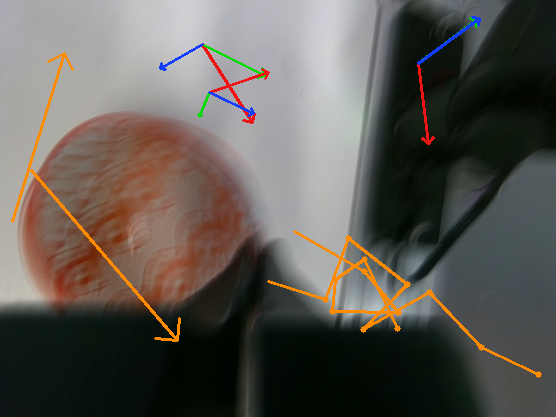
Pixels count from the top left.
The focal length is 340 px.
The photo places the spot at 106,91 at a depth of two hundred fifteen millimetres.
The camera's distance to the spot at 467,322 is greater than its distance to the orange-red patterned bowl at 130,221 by one hundred twenty-seven millimetres.
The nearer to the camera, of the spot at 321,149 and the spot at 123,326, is the spot at 123,326.
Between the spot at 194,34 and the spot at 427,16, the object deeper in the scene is the spot at 427,16.
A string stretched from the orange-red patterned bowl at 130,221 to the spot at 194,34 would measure one hundred thirty-five millimetres.
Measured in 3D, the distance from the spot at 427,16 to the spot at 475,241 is two hundred two millimetres.
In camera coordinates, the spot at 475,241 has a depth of three hundred fifteen millimetres.
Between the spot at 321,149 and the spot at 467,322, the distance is two hundred seventeen millimetres.
